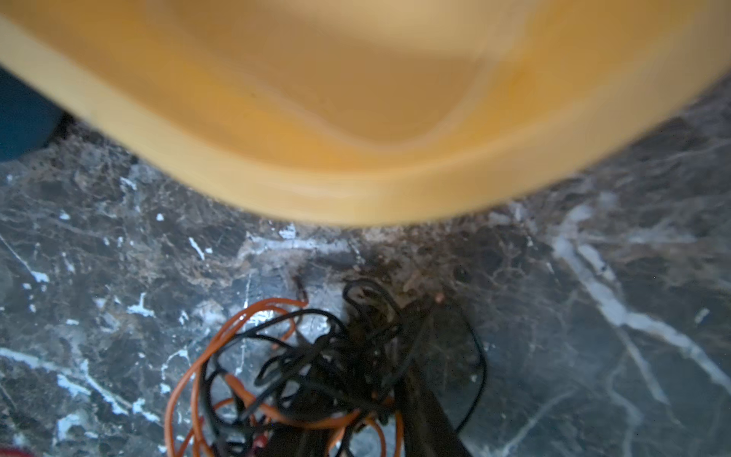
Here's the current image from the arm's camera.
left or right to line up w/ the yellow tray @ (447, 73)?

Right, no doubt.

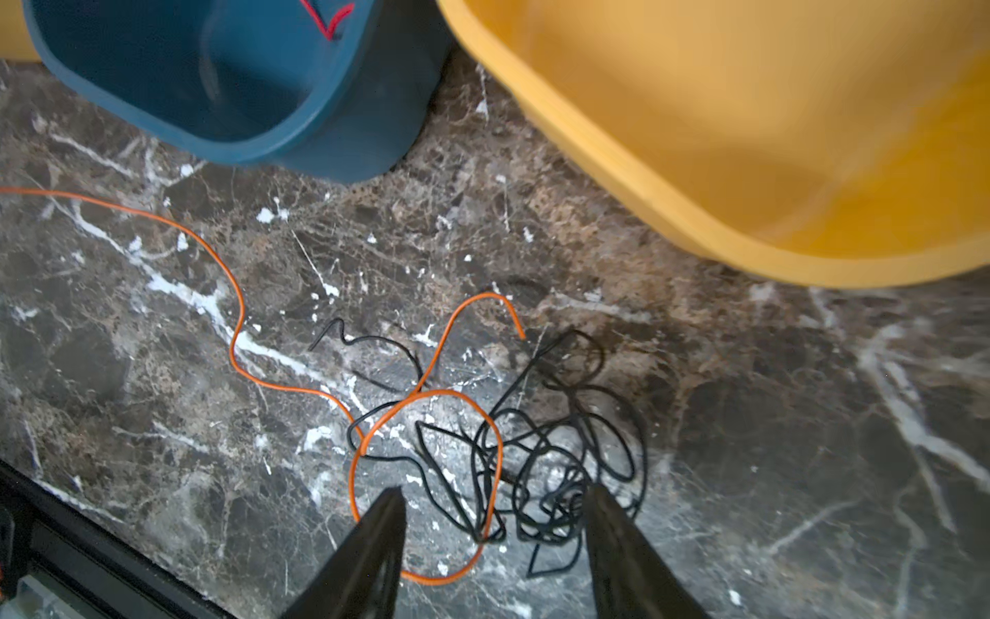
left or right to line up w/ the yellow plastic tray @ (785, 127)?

Right, no doubt.

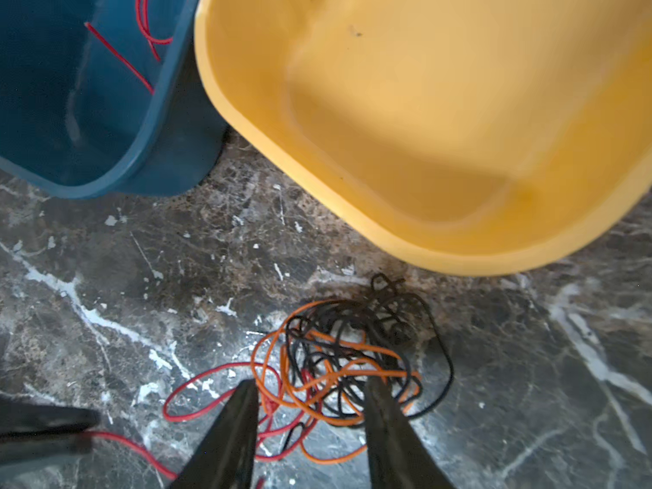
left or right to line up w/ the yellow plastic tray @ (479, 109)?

Right, no doubt.

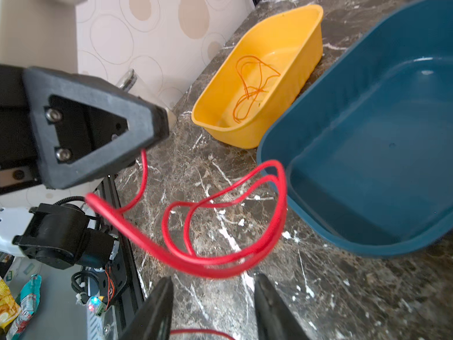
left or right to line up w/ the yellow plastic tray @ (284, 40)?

Right, no doubt.

